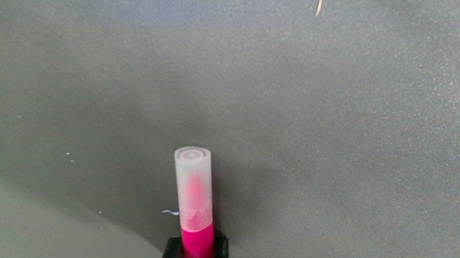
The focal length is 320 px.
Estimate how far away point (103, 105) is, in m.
0.134
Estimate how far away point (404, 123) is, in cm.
11.4
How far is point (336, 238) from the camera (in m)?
0.140
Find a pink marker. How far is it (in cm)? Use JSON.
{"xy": [193, 159], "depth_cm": 12.7}
